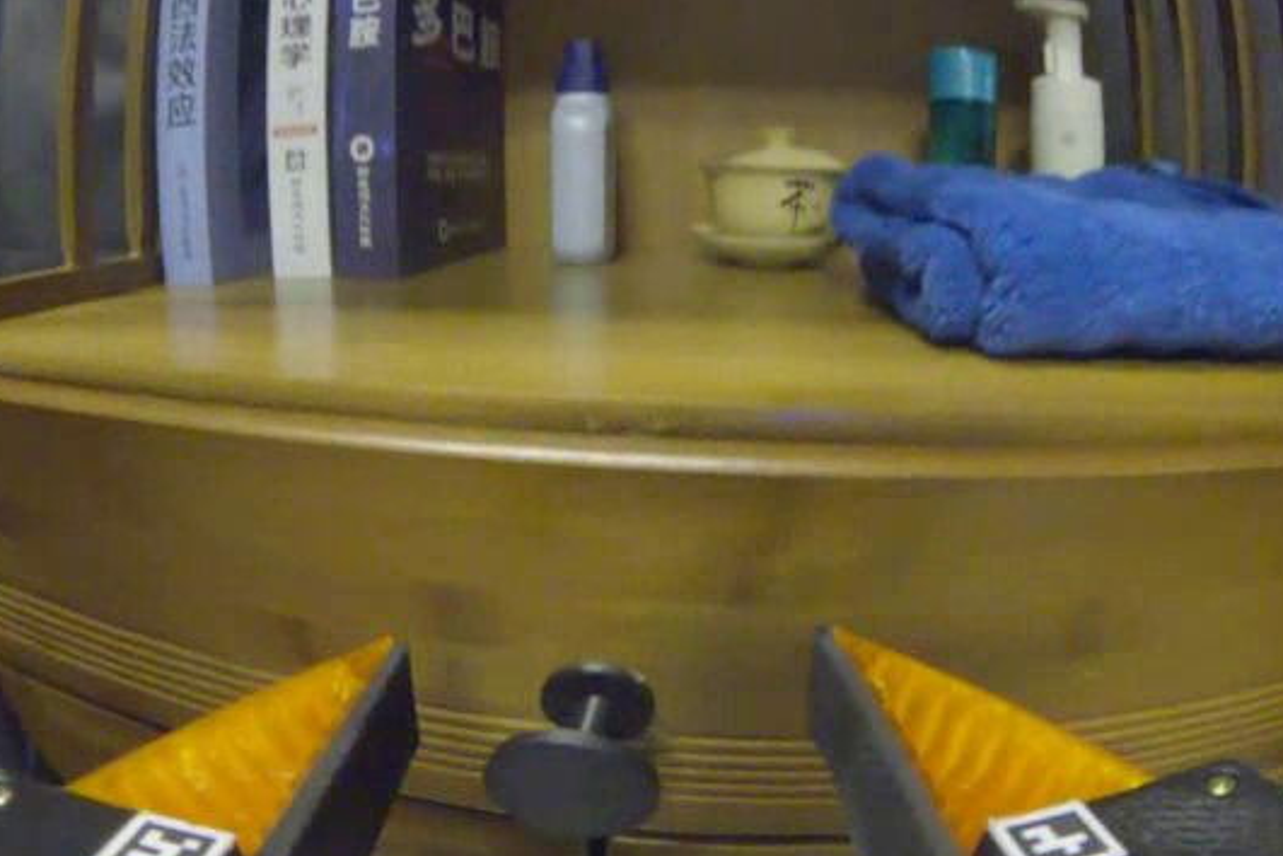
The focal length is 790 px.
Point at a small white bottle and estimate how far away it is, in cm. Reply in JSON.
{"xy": [585, 90], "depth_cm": 39.9}
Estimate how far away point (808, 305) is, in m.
0.287
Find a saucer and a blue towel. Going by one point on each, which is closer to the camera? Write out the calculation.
Saucer: pixel (747, 247), depth ≈ 38.5 cm
Blue towel: pixel (1134, 259), depth ≈ 18.4 cm
Comparison: 18.4 < 38.5
Closer: blue towel
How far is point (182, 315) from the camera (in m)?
0.275
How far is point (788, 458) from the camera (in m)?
0.160
